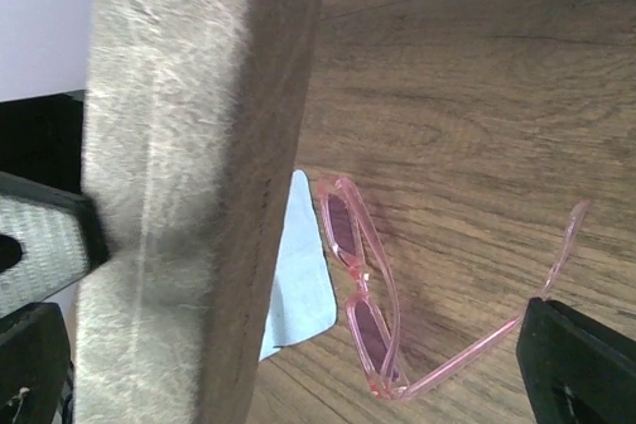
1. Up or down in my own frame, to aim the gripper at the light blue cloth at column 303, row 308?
down
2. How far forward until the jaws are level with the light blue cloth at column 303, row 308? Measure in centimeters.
22.0
